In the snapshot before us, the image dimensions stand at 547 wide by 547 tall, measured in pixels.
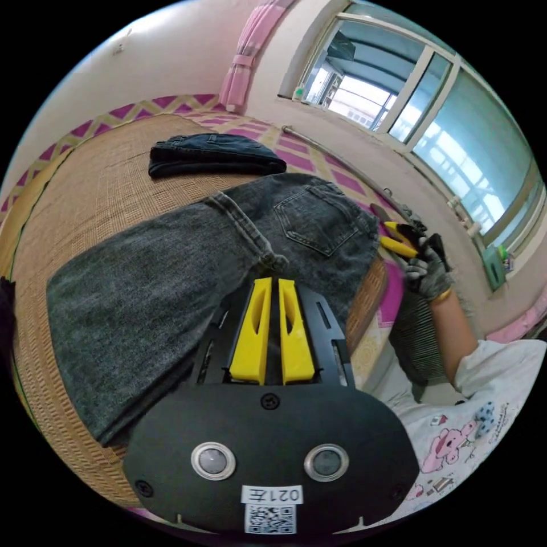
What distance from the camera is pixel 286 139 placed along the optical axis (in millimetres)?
1006

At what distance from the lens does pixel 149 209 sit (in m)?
0.286

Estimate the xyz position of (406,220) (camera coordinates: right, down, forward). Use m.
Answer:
(0.906, -0.398, 0.860)

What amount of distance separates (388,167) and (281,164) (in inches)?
37.02

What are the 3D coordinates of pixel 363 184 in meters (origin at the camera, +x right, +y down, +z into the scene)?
(0.613, -0.657, 0.919)

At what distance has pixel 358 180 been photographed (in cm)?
92.3

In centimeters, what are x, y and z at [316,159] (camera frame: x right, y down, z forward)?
(26.4, -78.0, 87.6)

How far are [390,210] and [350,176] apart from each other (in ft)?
1.153

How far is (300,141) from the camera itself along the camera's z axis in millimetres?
1079

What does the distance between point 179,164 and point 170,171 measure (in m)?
0.042

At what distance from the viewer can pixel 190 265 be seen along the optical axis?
242 mm

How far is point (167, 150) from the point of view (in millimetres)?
355

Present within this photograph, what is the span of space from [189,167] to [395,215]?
1129 mm

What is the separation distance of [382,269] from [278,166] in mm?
534

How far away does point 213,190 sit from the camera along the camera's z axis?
1.259 feet

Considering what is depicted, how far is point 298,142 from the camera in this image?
103.6 cm

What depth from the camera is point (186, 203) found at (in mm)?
330

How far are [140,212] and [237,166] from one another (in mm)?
347
